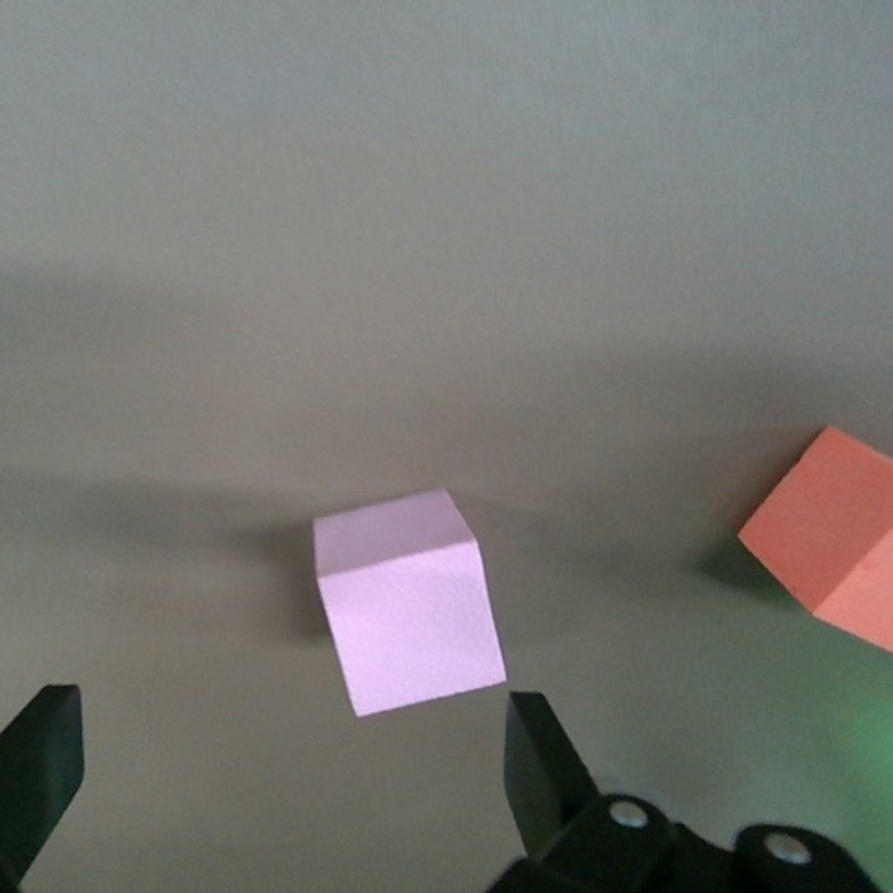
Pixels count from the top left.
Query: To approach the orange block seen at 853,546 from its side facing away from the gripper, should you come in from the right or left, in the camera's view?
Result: Right.
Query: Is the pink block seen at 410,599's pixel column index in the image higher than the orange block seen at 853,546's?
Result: No.
